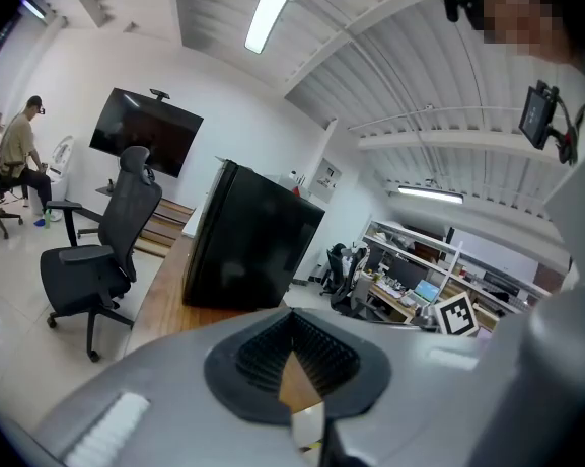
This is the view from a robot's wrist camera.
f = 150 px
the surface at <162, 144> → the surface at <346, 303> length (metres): 2.63
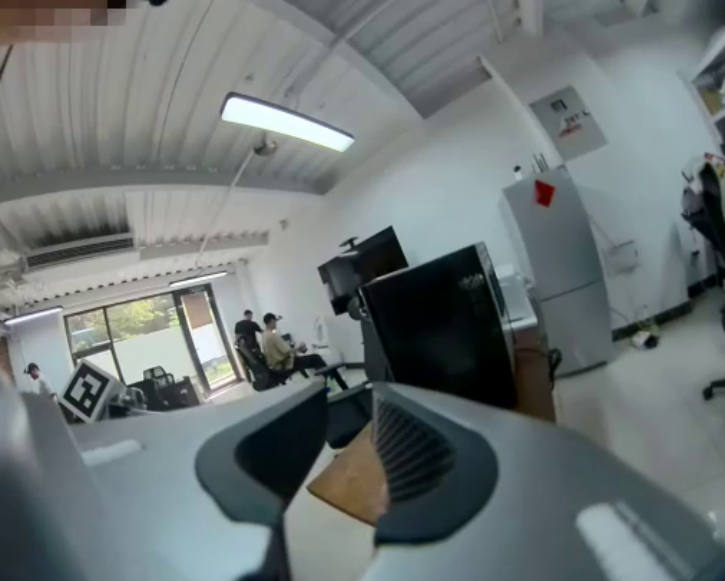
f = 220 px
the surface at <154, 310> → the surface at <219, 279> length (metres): 1.62
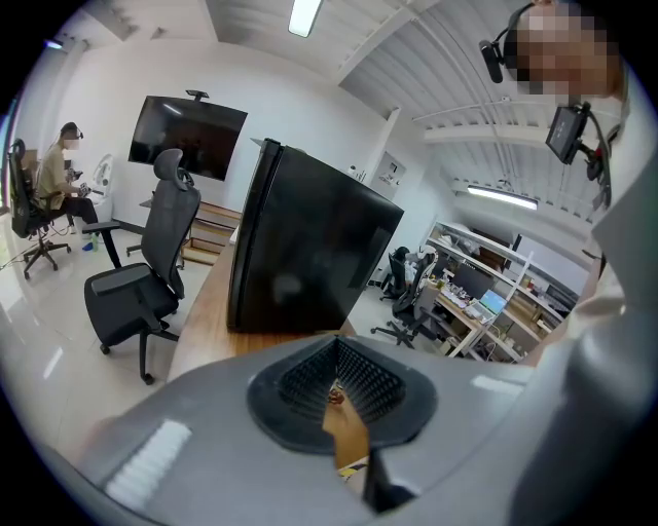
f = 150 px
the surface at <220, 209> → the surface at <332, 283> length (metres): 1.85
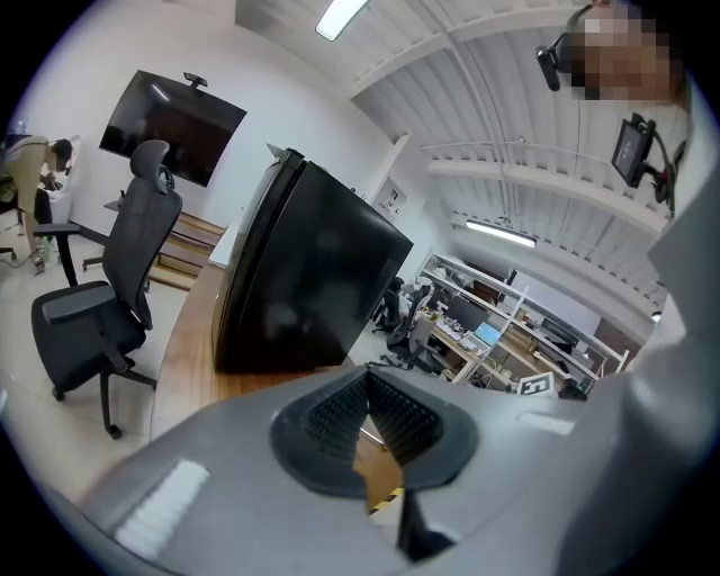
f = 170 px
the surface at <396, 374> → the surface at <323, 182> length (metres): 0.29
